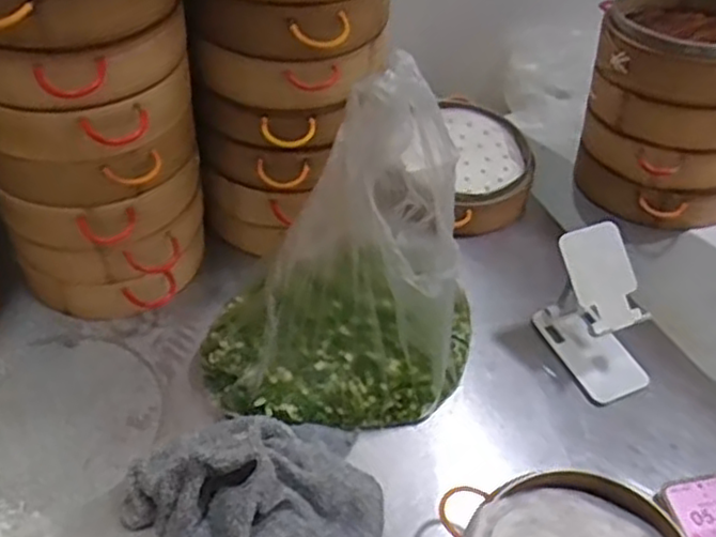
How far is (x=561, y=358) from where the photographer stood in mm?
710

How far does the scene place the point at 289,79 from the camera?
2.020 ft

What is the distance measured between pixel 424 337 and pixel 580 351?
0.643ft

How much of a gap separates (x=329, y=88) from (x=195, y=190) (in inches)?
6.64

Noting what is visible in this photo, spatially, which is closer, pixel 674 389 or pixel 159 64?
pixel 159 64

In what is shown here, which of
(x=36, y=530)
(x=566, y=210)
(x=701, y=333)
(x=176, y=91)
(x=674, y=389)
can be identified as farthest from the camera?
(x=566, y=210)

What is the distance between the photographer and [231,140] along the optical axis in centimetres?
69.0

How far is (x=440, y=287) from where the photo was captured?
0.56 meters

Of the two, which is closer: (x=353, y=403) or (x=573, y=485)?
(x=573, y=485)

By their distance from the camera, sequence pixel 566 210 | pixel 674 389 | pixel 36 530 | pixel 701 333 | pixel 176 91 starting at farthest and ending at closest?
pixel 566 210, pixel 701 333, pixel 674 389, pixel 176 91, pixel 36 530

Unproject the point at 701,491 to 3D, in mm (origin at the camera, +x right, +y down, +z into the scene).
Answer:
(276, 179, 614)

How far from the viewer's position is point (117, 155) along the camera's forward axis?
582 millimetres

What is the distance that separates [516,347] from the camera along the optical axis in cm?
70.7

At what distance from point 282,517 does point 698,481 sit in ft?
1.10

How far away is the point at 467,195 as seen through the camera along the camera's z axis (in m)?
0.81

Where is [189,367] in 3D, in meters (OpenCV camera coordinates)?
(-0.147, 0.087, 0.669)

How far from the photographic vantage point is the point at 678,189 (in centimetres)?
77.4

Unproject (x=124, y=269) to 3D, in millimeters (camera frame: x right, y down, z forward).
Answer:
(-202, 0, 661)

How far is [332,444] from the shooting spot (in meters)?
0.62

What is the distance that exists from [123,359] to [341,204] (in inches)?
9.63

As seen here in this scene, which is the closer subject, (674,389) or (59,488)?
(59,488)

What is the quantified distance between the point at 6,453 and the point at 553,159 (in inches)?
26.78

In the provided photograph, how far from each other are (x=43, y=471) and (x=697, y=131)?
655 millimetres
